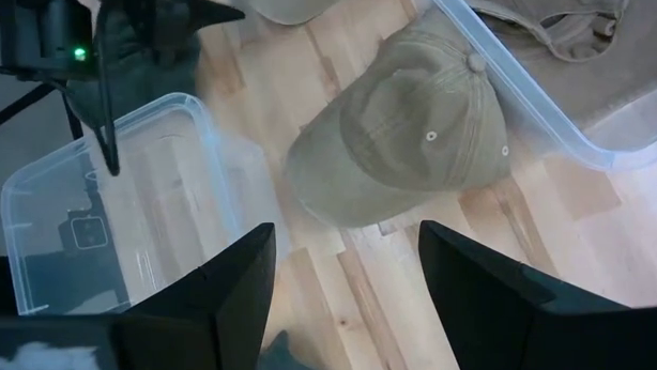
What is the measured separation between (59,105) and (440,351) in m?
2.02

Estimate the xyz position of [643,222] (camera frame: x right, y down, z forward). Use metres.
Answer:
(0.288, 0.035, 0.319)

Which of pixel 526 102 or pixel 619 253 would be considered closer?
pixel 526 102

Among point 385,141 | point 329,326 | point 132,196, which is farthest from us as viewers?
point 132,196

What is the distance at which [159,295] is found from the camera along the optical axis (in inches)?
2.48

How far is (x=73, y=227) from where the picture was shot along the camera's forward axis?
0.44m

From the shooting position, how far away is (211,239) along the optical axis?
1.457 feet

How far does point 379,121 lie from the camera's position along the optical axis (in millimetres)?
319

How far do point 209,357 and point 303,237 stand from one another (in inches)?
13.93

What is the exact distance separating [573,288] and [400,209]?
292mm

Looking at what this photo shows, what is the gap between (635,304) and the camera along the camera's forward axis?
12.56 inches

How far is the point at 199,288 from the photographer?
0.215 ft

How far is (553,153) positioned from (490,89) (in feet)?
0.38

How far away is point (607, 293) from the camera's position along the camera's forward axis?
1.066 ft

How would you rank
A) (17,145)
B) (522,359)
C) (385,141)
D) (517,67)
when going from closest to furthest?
(522,359), (517,67), (385,141), (17,145)

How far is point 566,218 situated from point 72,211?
58.2 cm

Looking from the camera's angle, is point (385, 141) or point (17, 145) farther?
point (17, 145)

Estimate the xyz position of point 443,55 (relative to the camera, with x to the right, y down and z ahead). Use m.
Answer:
(0.092, -0.105, 0.279)

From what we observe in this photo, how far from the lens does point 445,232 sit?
3.75 inches

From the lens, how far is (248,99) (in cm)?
43.7

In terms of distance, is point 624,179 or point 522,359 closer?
point 522,359

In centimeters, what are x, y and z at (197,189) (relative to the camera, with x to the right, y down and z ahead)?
(-17.3, 0.6, 45.3)

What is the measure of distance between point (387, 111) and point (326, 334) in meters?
0.26
